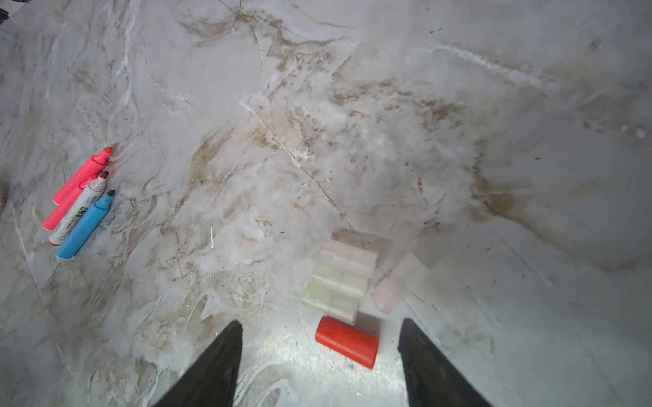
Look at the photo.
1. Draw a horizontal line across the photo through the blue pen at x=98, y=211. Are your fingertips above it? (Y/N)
N
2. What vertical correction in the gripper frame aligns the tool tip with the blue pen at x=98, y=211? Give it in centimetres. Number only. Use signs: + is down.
+3.7
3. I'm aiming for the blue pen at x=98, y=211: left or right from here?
left
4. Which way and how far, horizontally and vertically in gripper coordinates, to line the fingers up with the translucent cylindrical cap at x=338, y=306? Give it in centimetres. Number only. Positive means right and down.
(+1.0, +3.5)
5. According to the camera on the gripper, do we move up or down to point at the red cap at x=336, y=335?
down
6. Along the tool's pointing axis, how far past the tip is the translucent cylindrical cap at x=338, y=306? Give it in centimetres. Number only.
4.3
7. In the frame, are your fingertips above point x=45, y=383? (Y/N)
Y
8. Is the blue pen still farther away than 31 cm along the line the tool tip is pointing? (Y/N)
N
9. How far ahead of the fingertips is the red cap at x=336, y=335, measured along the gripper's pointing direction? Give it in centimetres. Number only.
3.1
